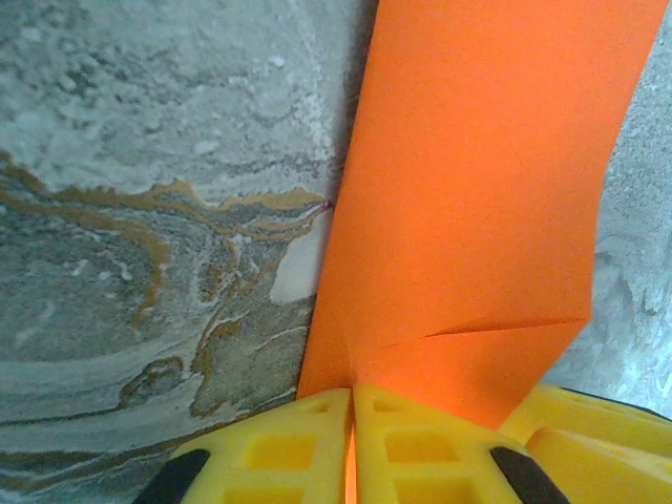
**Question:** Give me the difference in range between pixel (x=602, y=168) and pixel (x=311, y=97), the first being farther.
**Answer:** ~59 mm

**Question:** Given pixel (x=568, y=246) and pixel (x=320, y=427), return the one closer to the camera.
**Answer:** Pixel (x=320, y=427)

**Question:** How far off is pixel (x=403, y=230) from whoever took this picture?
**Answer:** ~82 mm

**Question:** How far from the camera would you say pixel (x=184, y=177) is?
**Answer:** ~55 mm

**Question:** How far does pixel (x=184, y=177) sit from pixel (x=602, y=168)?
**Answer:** ~119 mm

